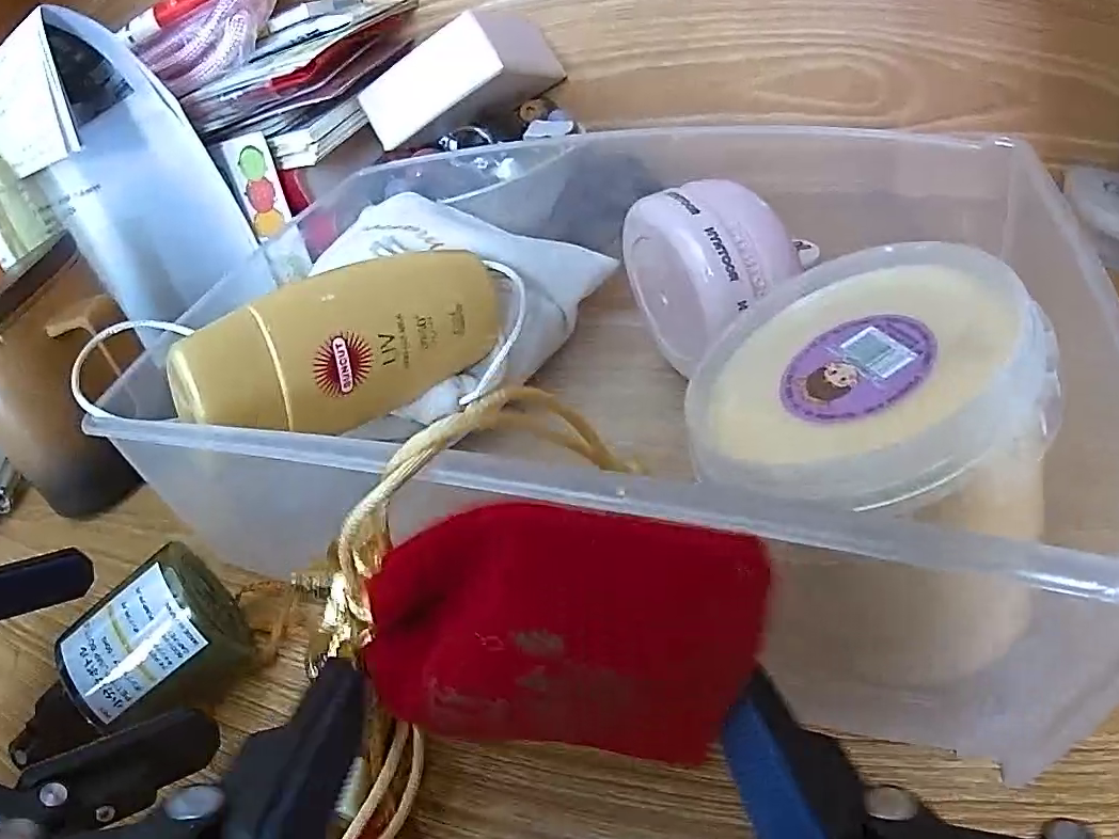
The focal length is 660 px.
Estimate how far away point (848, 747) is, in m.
0.126
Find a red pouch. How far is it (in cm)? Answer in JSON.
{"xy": [521, 620], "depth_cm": 8.8}
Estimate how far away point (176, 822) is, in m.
0.068
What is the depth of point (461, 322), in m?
0.195
